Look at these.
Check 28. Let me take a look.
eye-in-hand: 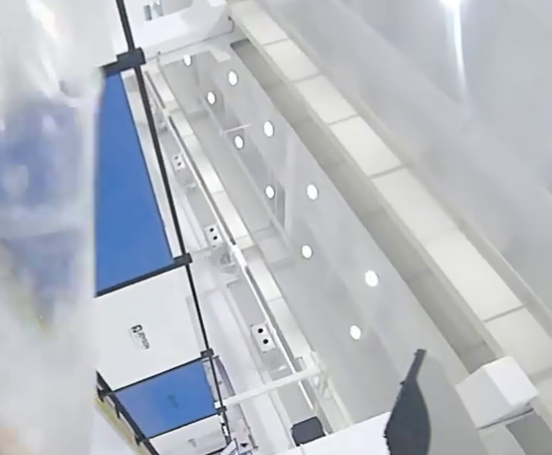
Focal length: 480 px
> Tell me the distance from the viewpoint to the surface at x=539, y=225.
The camera sees the surface at x=539, y=225 at a depth of 8.81 m.
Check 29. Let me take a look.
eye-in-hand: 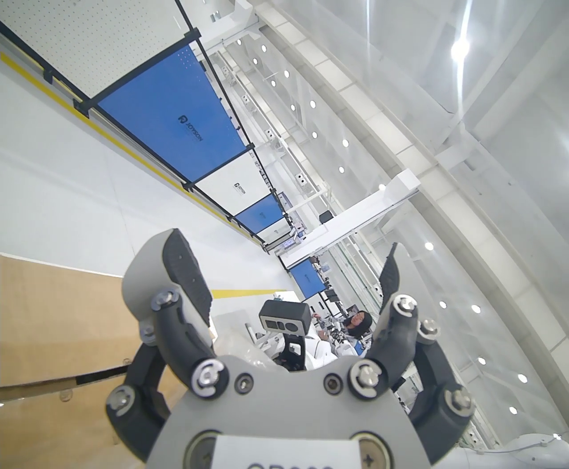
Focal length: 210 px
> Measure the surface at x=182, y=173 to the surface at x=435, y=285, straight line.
The distance from the surface at x=182, y=173 to the surface at x=435, y=285 is 10.20 m.
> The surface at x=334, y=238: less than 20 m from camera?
yep
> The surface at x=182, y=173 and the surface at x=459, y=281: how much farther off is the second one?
From the viewpoint, the surface at x=459, y=281 is farther than the surface at x=182, y=173 by approximately 5.01 m.
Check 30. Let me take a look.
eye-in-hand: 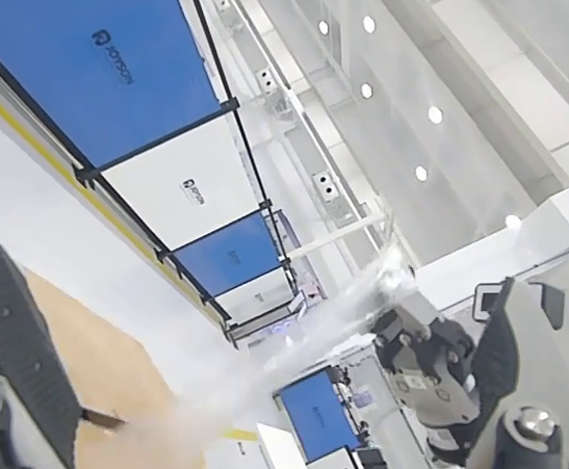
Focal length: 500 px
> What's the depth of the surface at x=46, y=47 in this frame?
From the lens, the surface at x=46, y=47 is about 2.41 m away.
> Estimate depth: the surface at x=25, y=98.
The surface at x=25, y=98 lies at roughly 2.59 m from the camera.
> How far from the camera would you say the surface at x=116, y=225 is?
The surface at x=116, y=225 lies at roughly 3.67 m from the camera.
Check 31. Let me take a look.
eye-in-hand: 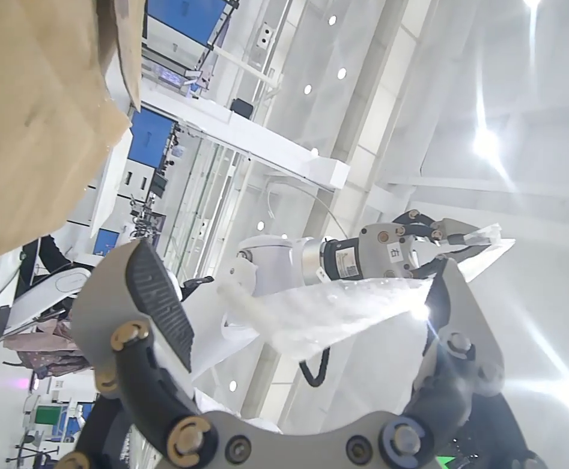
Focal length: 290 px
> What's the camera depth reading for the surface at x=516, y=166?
The distance from the camera to the surface at x=516, y=166 is 5.85 m.
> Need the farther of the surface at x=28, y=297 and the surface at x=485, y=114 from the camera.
Comparing the surface at x=485, y=114 and the surface at x=28, y=297, the more distant object is the surface at x=485, y=114.
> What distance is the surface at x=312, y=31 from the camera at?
The depth of the surface at x=312, y=31 is 8.96 m.
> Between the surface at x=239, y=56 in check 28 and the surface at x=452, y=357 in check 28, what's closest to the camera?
In the depth comparison of the surface at x=239, y=56 in check 28 and the surface at x=452, y=357 in check 28, the closer one is the surface at x=452, y=357 in check 28.
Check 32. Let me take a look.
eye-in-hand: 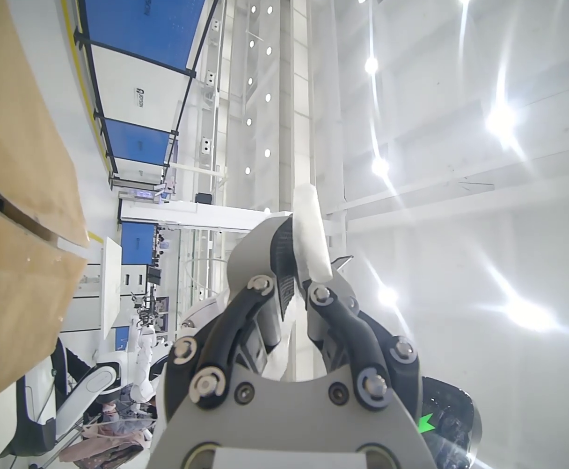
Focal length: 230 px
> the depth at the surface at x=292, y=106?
The image puts the surface at x=292, y=106 at a depth of 8.95 m.
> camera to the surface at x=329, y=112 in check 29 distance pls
The surface at x=329, y=112 in check 29 lies at roughly 9.12 m from the camera.
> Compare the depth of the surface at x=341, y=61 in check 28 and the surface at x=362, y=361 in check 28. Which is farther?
Of the surface at x=341, y=61 in check 28 and the surface at x=362, y=361 in check 28, the more remote from the camera is the surface at x=341, y=61 in check 28.
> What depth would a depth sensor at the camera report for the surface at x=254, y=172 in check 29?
Looking through the camera, the surface at x=254, y=172 in check 29 is about 3.54 m away.
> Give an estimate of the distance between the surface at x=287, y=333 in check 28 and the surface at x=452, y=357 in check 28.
The distance separating the surface at x=287, y=333 in check 28 and the surface at x=452, y=357 in check 28 is roughly 3.20 m.
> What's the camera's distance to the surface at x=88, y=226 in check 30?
The surface at x=88, y=226 in check 30 has a depth from the camera of 3.01 m.
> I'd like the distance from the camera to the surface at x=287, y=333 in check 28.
The camera sees the surface at x=287, y=333 in check 28 at a depth of 10.34 m.
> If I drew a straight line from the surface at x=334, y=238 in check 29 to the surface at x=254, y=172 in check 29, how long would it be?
Straight-line distance, the surface at x=334, y=238 in check 29 to the surface at x=254, y=172 in check 29: 4.80 m.
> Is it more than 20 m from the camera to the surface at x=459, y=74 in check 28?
nope
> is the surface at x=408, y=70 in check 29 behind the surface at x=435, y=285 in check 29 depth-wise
nope
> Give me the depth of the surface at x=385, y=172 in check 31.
In camera coordinates, the surface at x=385, y=172 in check 31 has a depth of 9.05 m.
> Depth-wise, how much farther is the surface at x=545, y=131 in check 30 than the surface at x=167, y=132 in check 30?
Compared with the surface at x=167, y=132 in check 30, the surface at x=545, y=131 in check 30 is farther from the lens by 4.69 m.
